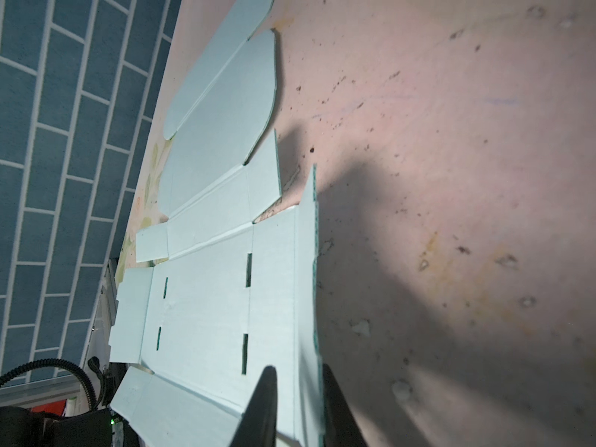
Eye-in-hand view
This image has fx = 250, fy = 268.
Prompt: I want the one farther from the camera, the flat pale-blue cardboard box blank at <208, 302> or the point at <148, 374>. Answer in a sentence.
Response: My answer is the point at <148, 374>.

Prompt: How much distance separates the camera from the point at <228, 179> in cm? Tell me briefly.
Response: Approximately 18.6 centimetres.

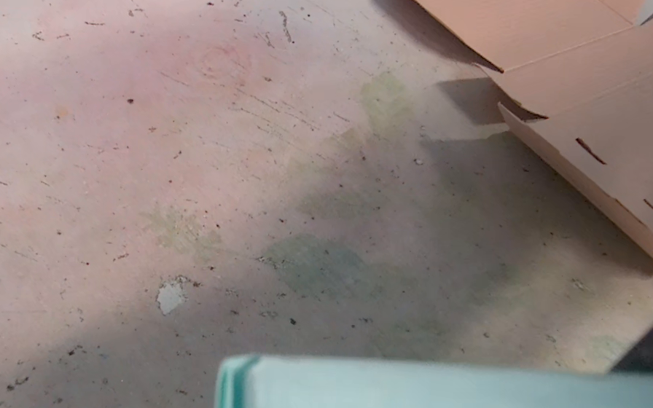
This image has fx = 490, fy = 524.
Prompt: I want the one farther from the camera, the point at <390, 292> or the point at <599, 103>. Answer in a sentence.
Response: My answer is the point at <599, 103>.

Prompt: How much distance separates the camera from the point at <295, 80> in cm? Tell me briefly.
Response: Approximately 28.8 centimetres.

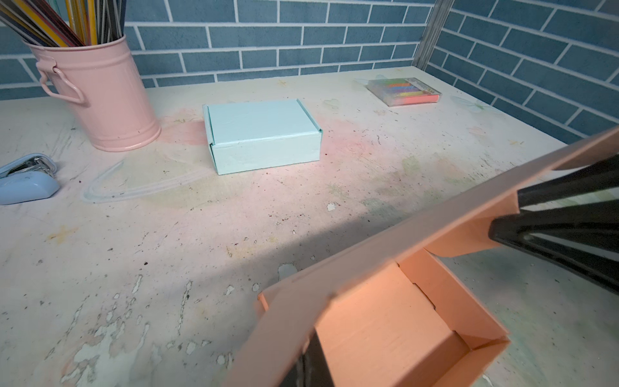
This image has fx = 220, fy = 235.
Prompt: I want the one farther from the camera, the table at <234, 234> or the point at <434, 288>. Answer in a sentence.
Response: My answer is the table at <234, 234>.

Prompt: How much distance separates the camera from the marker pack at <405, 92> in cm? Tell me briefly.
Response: Approximately 50.3 centimetres.

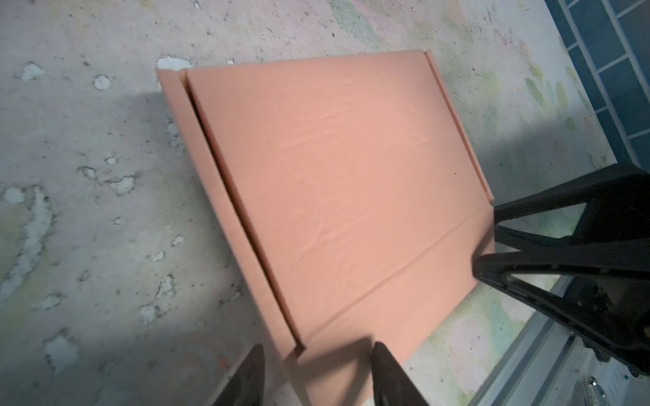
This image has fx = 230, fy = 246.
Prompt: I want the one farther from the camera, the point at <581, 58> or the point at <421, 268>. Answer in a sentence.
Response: My answer is the point at <581, 58>.

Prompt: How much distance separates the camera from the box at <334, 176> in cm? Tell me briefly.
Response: Approximately 10.1 centimetres.

